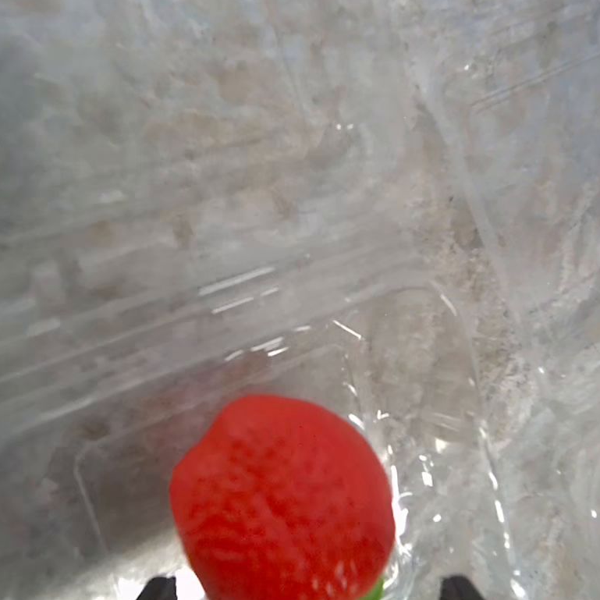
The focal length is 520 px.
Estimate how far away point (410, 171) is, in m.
0.138
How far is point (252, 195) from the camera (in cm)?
12.2
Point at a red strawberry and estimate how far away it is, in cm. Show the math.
Location: (283, 513)
Edges: (196, 445), (372, 589)
Span in pixels = √((372 − 196)² + (589 − 445)²) = 227 px
True span ≈ 4.1 cm
Depth = focal length × true span ÷ span in pixels = 520 × 4.1 ÷ 227 = 9.4 cm
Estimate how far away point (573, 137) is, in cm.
16.0
